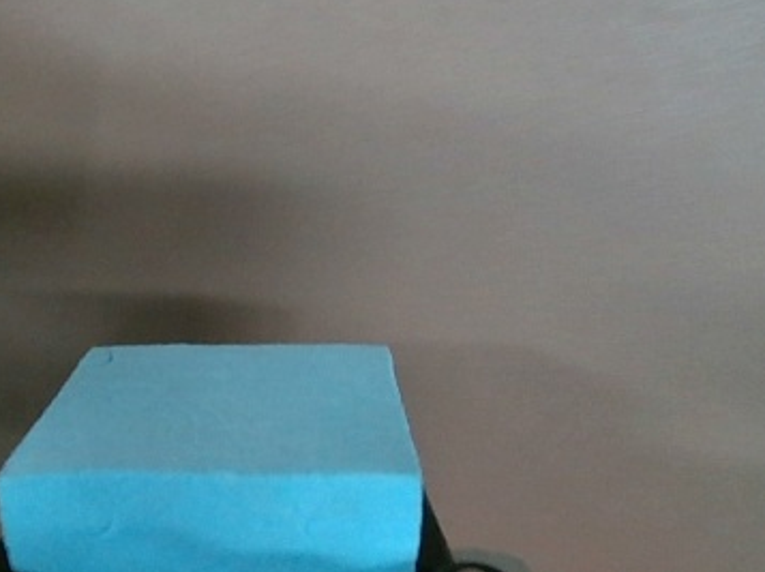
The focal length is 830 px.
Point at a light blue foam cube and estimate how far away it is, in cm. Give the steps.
Location: (208, 504)
Edges: (3, 525), (418, 525)
Size in pixels = 418 - 3 = 415 px
Real size ≈ 5.7 cm
Distance from the camera = focal length * real size / size in pixels = 830 * 5.7 / 415 = 11.4 cm
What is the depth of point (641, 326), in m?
0.238
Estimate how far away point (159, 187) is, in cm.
25.7
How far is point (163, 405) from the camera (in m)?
0.133
